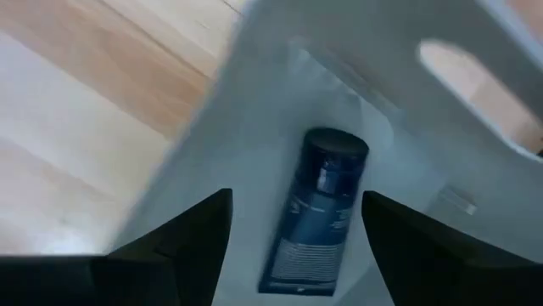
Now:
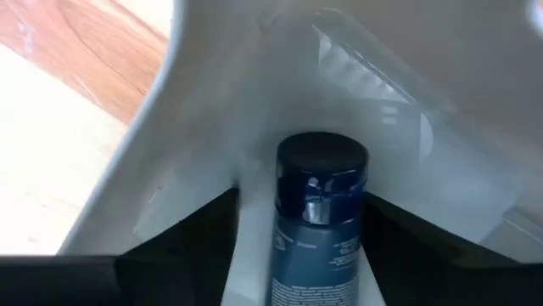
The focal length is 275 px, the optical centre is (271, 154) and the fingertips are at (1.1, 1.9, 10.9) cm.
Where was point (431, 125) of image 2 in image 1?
[392, 126]
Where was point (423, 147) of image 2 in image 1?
[386, 140]
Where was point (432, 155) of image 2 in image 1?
[392, 146]
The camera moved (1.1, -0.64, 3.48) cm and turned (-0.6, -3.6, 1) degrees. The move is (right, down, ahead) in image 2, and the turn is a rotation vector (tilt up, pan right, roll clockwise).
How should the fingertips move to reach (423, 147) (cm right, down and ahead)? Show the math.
In image 1: (386, 140)
Lens distortion: small, but the shift is too small to rely on once the turn is undone
Estimated depth ≈ 9.8 cm
Right of the camera = (x − centre x) × depth / focal length = (423 − 271) × 9.8 / 275 = 5.4 cm
Down from the camera = (y − centre y) × depth / focal length = (147 − 154) × 9.8 / 275 = -0.2 cm
Offset = (right, down, depth) − fingertips = (5.4, -0.2, 9.8) − (1.1, 1.9, 10.9) = (4.3, -2.1, -1.1) cm
Between the fingers? no
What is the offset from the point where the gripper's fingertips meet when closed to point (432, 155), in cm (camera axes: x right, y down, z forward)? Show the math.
In image 1: (392, 146)
Lens distortion: small
Without the rotation = (392, 146) rotated by (0.6, 3.6, -1) degrees = (413, 140)
Shift in x = 413 − 432 = -19 px
Pixels from centre = 413 − 271 = 142 px
Depth = (focal length × move right − pixels from centre × move ahead) / shift = (275 × 1.1 − 142 × 3.48) / (-19) = (302.5 − 494.16) / (-19) = -191.66 / (-19) = 10.1 cm
Right of the camera = (x − centre x) × depth / focal length = (432 − 271) × 10.1 / 275 = 5.9 cm
Down from the camera = (y − centre y) × depth / focal length = (155 − 154) × 10.1 / 275 = 0.0 cm
Offset = (right, down, depth) − fingertips = (5.9, 0.0, 10.1) − (1.1, 1.9, 10.9) = (4.8, -1.9, -0.8) cm
Between the fingers? no
